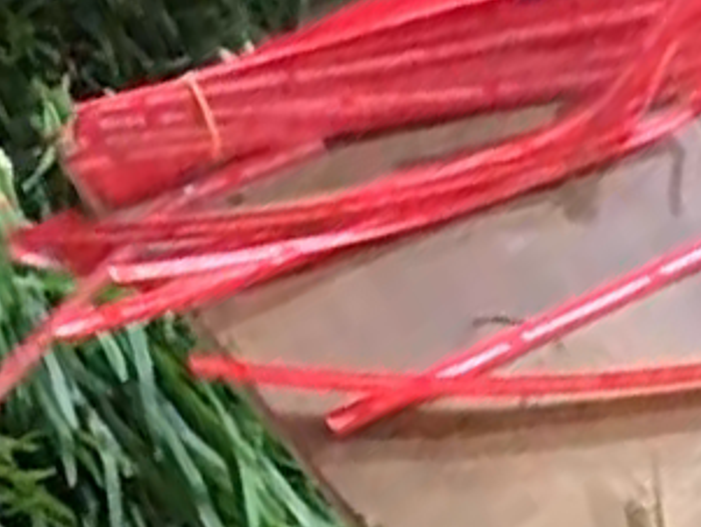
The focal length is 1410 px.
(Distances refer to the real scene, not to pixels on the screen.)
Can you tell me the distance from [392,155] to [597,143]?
90 mm

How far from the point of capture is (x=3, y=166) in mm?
1082

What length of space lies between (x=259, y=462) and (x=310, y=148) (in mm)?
262

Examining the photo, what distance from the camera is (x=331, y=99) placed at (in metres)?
0.611

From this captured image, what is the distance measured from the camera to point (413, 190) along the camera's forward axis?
59.1cm

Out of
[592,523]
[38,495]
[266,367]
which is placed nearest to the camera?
[592,523]

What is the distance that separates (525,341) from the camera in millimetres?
525

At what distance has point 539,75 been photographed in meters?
0.634

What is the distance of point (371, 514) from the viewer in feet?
1.558

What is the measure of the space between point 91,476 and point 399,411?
1.028 feet

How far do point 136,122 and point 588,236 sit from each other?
0.192 meters

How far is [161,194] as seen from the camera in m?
0.589

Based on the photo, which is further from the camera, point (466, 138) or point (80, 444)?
point (80, 444)

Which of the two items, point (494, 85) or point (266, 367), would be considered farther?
point (494, 85)

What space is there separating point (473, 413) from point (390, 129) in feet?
0.542

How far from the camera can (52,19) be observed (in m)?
1.179

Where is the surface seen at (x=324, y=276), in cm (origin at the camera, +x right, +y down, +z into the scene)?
(-1.0, 0.5, 55.7)

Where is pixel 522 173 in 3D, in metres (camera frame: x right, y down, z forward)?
(0.073, -0.038, 0.606)

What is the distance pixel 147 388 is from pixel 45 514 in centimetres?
11.7

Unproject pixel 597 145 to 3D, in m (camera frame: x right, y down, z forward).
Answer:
(0.107, -0.051, 0.617)

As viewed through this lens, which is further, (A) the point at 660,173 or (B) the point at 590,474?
(A) the point at 660,173

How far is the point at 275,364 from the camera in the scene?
0.512m

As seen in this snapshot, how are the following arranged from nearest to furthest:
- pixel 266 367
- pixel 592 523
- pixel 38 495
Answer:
pixel 592 523, pixel 266 367, pixel 38 495
